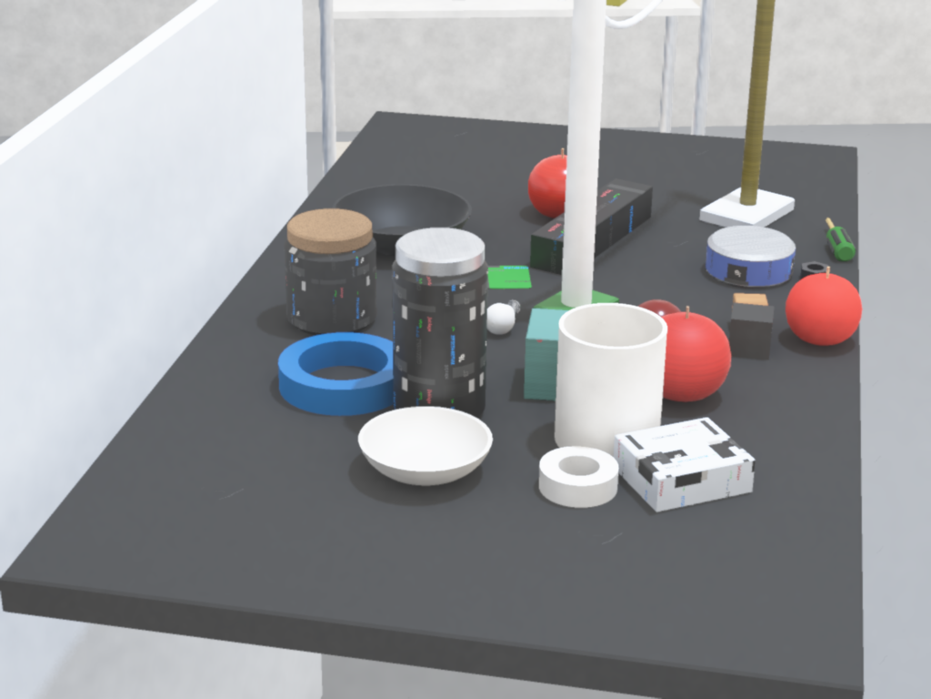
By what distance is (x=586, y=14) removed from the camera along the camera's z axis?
1.458 metres

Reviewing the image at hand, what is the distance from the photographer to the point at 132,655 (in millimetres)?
1745

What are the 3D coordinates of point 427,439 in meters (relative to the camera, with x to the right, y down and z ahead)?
(-0.030, 0.071, 1.363)

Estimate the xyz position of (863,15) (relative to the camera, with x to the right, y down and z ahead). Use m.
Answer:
(1.134, -0.950, 4.895)

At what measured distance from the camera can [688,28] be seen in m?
4.870

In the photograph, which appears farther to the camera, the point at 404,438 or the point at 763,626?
the point at 404,438

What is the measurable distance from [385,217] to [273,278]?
169 millimetres

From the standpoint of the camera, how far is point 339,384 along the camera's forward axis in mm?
1411

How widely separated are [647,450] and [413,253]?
0.237 m

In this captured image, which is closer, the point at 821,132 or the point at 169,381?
the point at 169,381

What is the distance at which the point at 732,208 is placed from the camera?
180.8cm

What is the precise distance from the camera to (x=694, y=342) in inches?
55.20

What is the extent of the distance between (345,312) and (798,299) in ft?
1.321

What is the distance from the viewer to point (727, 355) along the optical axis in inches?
55.87

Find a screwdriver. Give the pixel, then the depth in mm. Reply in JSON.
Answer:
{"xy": [840, 243], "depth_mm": 1711}

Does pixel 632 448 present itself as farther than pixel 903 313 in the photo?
No

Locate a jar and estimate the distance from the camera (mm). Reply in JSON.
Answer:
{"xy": [440, 320], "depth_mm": 1345}

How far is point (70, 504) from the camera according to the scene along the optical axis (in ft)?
4.203

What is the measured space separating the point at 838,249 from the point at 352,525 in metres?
0.680
